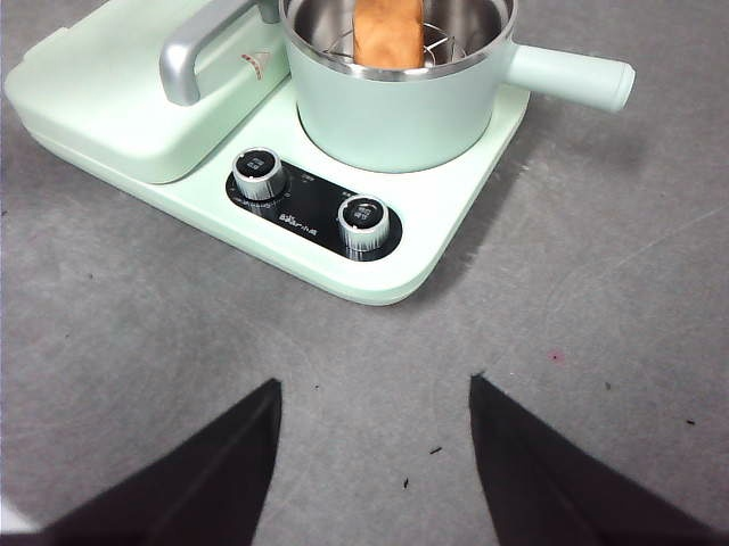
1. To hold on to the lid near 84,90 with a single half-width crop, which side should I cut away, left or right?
right
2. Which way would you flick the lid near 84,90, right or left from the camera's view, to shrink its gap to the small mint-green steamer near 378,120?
right
